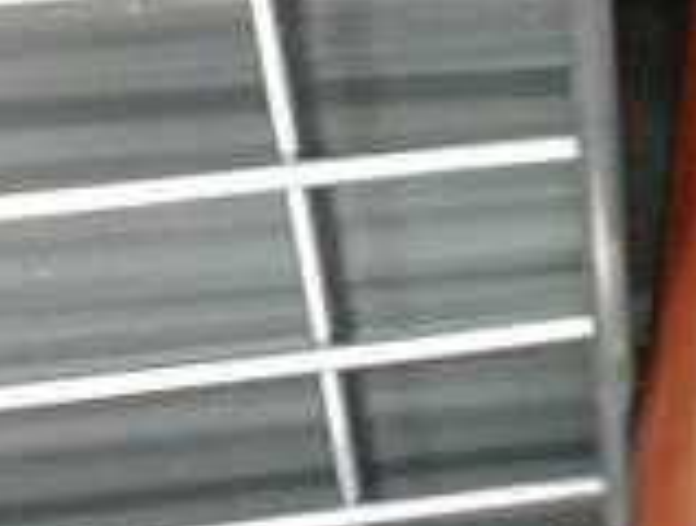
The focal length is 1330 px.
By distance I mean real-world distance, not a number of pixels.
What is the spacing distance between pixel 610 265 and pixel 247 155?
13.0cm

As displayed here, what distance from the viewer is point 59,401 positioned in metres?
0.210

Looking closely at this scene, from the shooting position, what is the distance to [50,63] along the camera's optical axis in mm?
203

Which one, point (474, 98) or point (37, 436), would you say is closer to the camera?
point (474, 98)

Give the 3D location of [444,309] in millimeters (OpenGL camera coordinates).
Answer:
(16, -8, -218)

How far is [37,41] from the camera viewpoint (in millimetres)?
202

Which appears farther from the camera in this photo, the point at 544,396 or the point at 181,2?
the point at 544,396

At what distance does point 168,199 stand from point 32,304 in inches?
1.58

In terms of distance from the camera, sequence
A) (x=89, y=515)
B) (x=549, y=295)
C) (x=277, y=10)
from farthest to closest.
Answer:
1. (x=89, y=515)
2. (x=549, y=295)
3. (x=277, y=10)

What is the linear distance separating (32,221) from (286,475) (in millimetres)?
61

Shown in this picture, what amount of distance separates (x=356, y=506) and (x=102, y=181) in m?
0.065

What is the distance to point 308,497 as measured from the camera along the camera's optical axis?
23.7 centimetres

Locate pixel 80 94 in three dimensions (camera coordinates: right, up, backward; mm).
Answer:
(-39, 25, -205)

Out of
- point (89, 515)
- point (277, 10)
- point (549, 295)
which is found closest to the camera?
point (277, 10)

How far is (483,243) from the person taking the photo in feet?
0.696

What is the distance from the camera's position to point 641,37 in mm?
149

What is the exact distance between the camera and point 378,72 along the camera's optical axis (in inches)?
7.88

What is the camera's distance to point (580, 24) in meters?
0.076

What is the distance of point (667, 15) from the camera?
0.510ft

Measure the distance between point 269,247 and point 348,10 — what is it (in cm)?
4.1

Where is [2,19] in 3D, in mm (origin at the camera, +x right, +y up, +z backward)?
(-49, 35, -201)

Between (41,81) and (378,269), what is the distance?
0.190 ft
